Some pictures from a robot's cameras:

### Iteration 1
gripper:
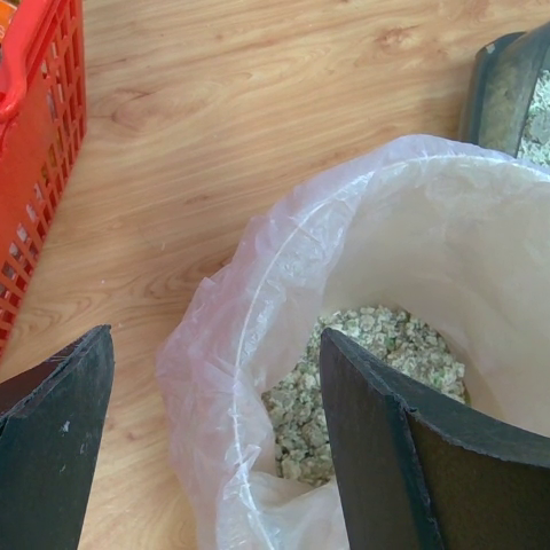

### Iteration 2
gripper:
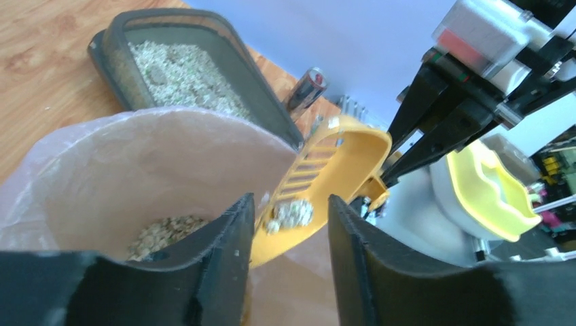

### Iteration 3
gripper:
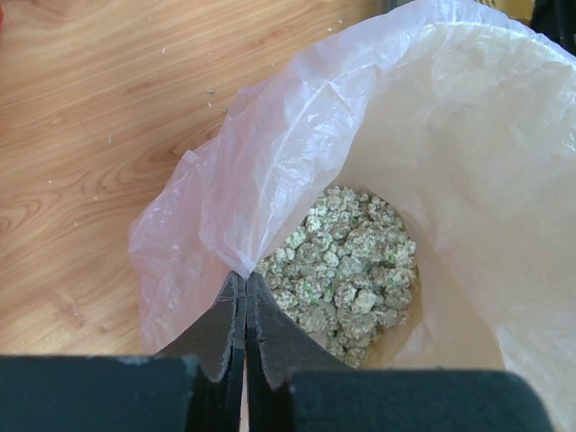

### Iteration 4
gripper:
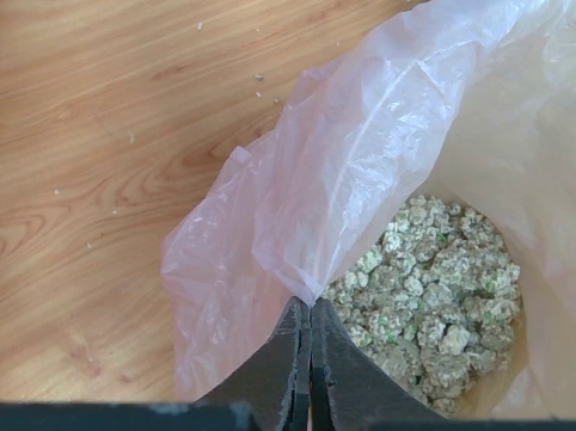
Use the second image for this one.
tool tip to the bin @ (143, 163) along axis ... 8 cm
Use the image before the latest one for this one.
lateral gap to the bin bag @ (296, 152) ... Right by 2 cm
